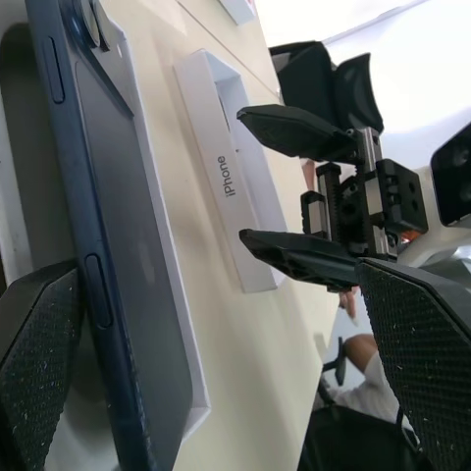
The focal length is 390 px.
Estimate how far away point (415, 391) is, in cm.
7.4
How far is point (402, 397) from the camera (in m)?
0.080
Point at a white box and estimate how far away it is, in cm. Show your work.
Pixel: (212, 87)
Edge pixels: (201, 50), (274, 288)
Size in the image = sqrt((274 - 201)^2 + (288 - 50)^2) = 249 px
Actual size ≈ 18.7 cm
Distance from the camera = focal length * actual size / size in the image = 390 * 18.7 / 249 = 29.3 cm
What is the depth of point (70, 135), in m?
0.091
